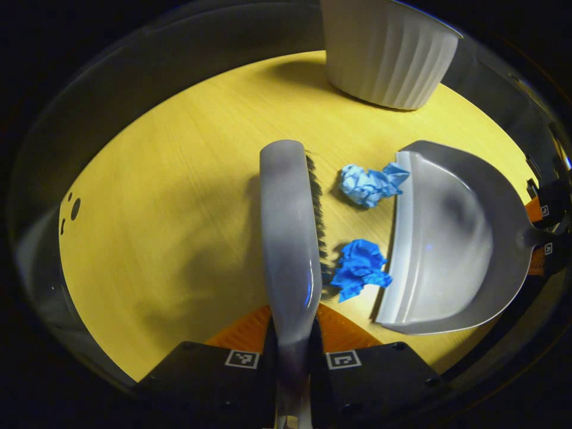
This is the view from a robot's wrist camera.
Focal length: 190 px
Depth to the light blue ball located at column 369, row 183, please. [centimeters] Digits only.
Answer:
13.8
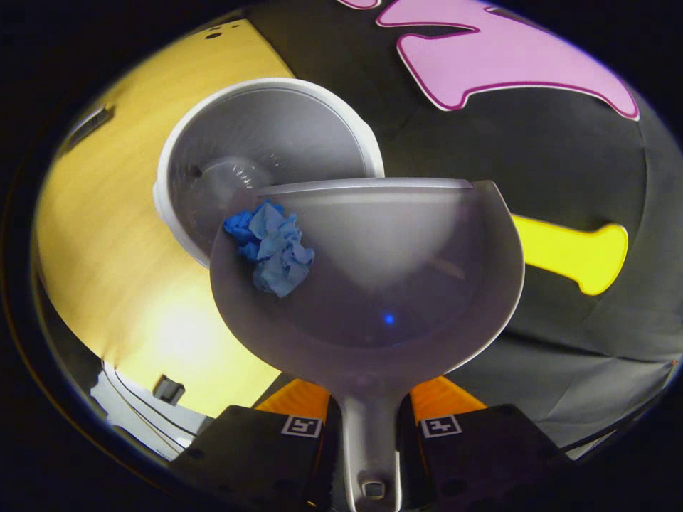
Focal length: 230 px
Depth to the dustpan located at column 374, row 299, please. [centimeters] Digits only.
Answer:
16.0
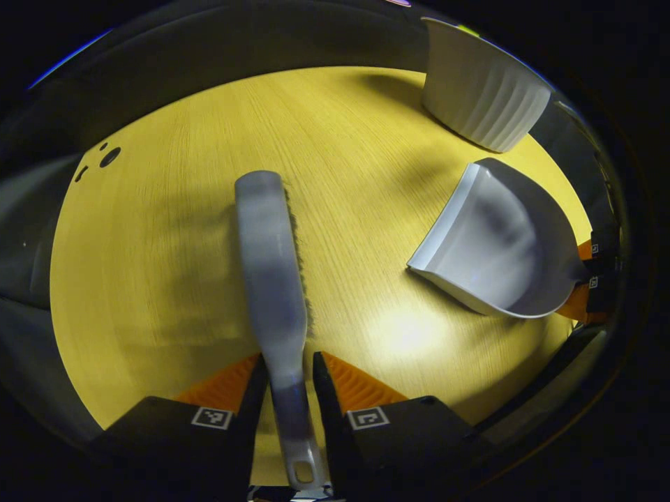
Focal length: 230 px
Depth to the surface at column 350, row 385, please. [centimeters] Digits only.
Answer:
9.3
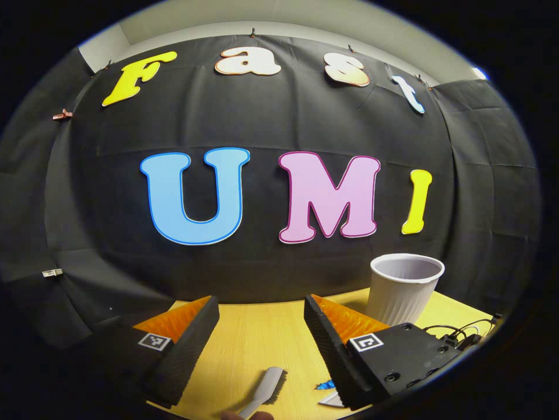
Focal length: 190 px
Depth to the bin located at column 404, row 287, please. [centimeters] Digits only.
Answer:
32.4
